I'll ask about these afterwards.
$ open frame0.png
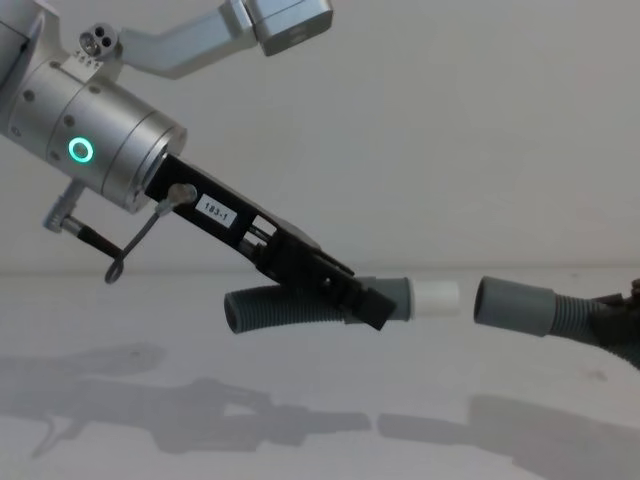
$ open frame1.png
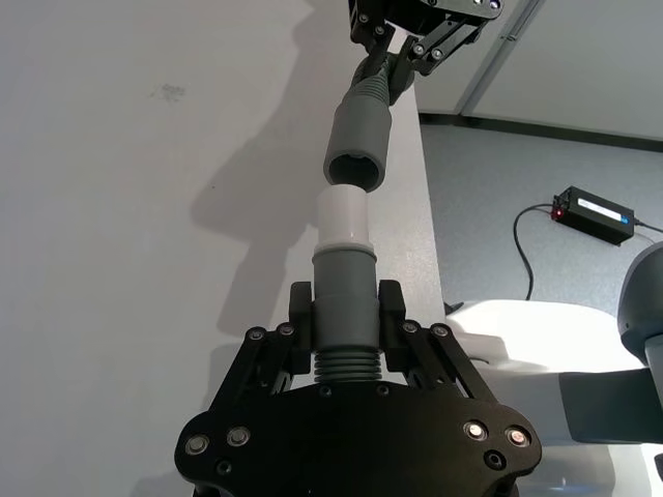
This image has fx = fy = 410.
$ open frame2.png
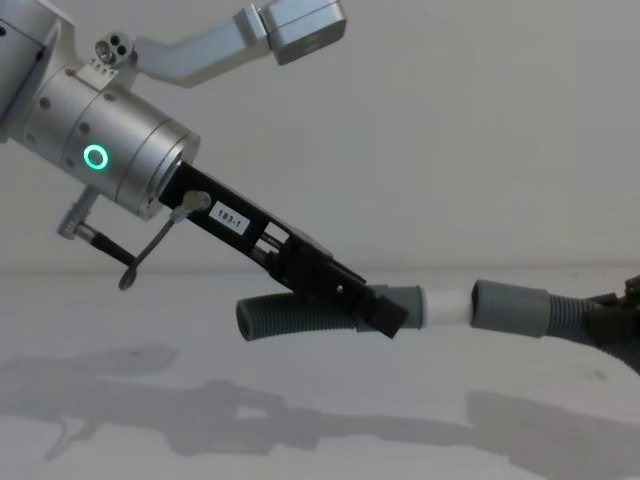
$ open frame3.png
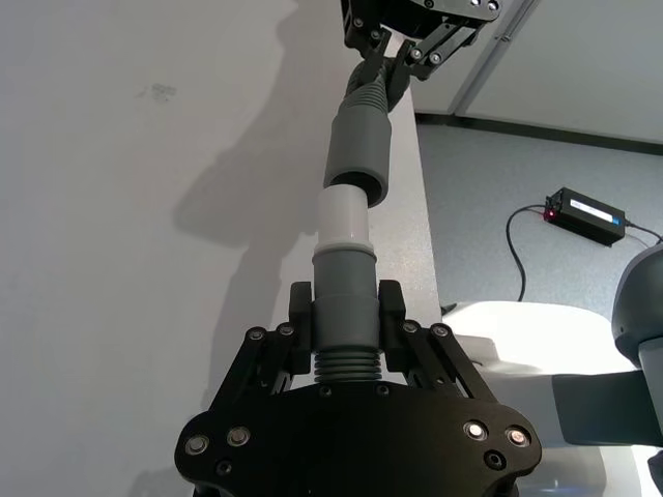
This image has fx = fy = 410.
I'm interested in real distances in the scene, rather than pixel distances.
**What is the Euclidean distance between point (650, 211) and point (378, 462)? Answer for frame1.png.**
169.8 cm.

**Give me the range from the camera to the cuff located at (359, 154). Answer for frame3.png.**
17.7 cm.

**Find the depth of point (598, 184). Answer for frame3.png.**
141.3 cm.

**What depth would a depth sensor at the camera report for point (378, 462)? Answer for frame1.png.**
9.7 cm.

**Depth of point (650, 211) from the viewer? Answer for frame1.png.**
138.8 cm.

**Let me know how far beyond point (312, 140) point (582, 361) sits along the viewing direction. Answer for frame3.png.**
45.5 cm.

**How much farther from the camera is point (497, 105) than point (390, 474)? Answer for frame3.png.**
112.6 cm.

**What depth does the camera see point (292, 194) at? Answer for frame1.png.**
31.2 cm.

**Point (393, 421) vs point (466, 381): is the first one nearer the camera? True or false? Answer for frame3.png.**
True.

